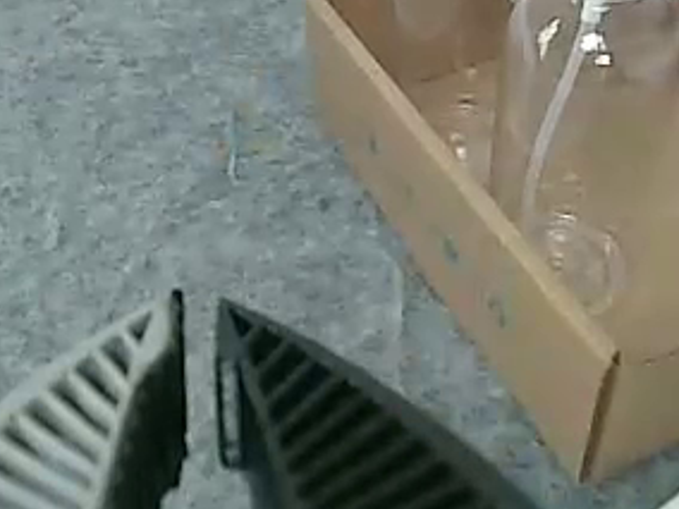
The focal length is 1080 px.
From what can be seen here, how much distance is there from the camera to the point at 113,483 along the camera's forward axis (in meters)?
0.096

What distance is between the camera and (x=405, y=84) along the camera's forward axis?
35.8cm

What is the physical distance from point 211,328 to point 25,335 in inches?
2.08

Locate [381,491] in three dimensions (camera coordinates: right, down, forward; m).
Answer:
(0.004, 0.021, 0.099)

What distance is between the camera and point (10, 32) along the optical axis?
0.404 meters

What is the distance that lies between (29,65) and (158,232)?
0.342 feet

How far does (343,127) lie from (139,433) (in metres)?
0.241

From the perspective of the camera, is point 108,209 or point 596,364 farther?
point 108,209

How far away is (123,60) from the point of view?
39.0 cm

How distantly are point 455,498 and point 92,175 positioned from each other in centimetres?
27.2

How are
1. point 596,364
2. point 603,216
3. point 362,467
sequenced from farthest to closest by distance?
point 603,216 > point 596,364 > point 362,467

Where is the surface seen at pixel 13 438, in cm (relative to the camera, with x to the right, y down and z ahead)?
(-3.0, 1.7, 10.0)

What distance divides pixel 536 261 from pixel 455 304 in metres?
0.051

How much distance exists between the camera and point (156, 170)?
34.9cm

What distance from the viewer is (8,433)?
10.1 centimetres

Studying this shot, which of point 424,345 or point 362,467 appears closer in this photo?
point 362,467

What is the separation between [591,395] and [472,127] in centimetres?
13.4

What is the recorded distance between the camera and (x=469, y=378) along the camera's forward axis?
29.1 cm

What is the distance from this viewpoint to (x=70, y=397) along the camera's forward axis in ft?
0.350

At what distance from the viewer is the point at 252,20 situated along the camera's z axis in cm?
40.4

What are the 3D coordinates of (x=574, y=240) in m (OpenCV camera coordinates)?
(0.065, -0.004, 0.301)

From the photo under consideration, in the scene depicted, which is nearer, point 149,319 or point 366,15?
point 149,319

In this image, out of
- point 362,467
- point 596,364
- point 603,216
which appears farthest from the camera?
point 603,216
